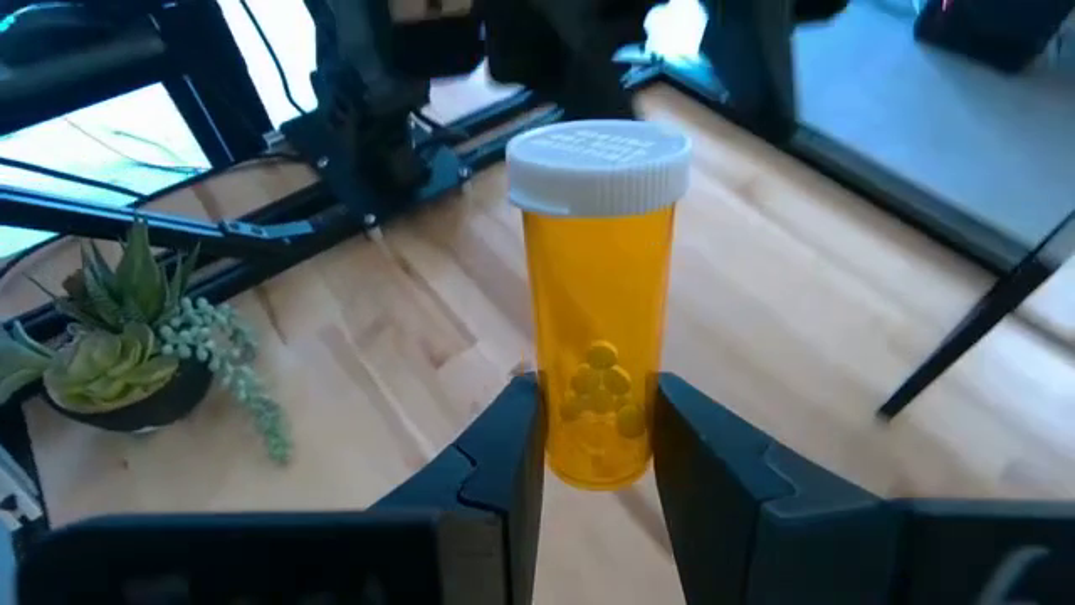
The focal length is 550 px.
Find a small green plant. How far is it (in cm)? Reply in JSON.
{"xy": [116, 326], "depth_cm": 37.7}
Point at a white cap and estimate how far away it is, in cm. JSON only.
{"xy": [600, 172], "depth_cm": 7.7}
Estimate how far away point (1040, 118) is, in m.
2.088
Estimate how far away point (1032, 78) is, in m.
2.257
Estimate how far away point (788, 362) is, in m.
0.449
